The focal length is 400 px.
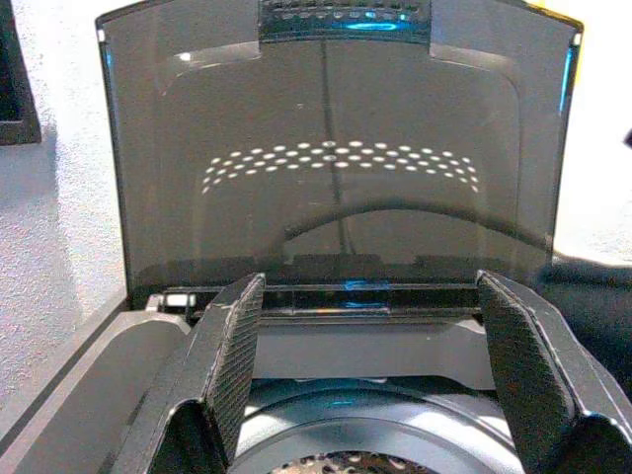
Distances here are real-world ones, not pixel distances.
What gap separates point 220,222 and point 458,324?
232 millimetres

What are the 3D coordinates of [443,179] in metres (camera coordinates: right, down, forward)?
(0.116, -0.053, 0.373)

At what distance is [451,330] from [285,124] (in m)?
0.23

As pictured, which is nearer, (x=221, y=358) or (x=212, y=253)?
(x=221, y=358)

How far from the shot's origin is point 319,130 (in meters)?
0.36

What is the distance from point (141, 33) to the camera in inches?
13.03

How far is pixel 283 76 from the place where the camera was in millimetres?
344

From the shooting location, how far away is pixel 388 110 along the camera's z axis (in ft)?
1.16

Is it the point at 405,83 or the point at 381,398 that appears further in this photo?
the point at 381,398

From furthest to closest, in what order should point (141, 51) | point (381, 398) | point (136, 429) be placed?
point (381, 398)
point (141, 51)
point (136, 429)

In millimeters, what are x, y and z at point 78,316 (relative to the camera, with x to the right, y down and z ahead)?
(-324, 108, 538)

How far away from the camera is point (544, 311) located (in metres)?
0.08

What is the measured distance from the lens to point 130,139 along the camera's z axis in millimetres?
346

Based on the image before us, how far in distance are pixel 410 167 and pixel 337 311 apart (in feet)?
0.48

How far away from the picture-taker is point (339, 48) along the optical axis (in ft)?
1.12

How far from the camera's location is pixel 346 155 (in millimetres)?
363

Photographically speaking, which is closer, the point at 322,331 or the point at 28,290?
the point at 322,331

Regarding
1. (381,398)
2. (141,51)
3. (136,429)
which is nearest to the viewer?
(136,429)

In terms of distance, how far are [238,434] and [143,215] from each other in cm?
31.5

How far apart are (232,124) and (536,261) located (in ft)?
1.05

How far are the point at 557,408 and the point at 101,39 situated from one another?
394mm

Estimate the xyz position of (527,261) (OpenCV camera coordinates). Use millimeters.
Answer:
(207, 25, 396)

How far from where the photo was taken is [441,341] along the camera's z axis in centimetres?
36.2
